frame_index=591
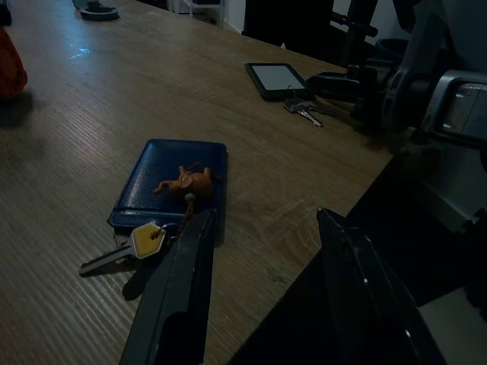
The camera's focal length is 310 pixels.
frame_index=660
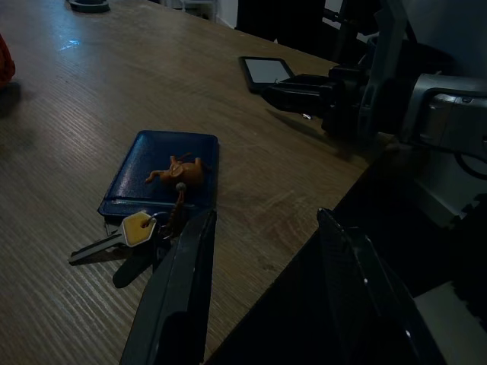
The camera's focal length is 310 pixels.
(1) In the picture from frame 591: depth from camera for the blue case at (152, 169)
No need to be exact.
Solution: 24cm
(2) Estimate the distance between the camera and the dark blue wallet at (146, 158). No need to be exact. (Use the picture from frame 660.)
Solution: 24cm
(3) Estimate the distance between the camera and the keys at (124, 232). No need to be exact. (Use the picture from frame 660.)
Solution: 18cm
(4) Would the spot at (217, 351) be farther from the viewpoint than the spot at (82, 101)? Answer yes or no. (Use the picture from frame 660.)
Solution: no
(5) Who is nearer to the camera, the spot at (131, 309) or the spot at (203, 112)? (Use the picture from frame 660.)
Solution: the spot at (131, 309)
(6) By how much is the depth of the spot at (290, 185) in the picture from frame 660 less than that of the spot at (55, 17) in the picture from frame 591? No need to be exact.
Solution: 30cm
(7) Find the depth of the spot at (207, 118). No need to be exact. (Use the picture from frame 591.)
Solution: 32cm
